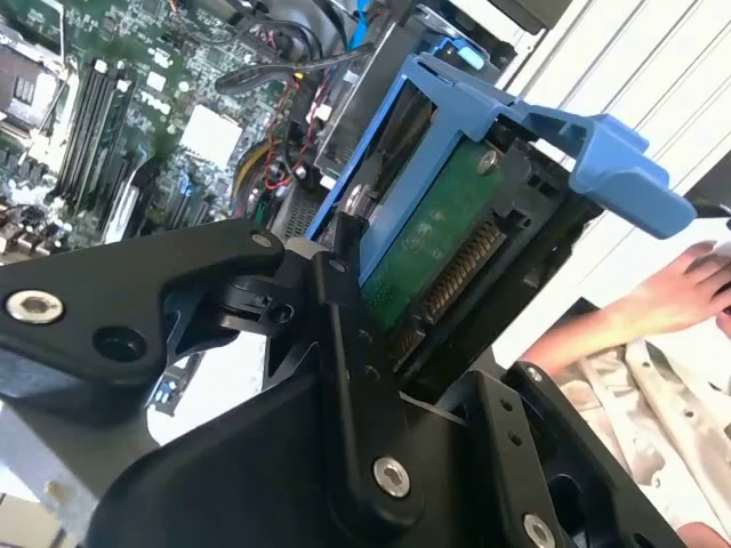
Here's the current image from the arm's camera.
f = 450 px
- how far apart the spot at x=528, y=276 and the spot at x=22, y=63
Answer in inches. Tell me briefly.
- It comes to 18.6 inches.
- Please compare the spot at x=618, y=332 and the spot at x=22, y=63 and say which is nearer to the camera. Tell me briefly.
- The spot at x=22, y=63 is closest.
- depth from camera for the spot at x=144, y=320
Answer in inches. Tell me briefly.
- 2.8 inches from the camera.
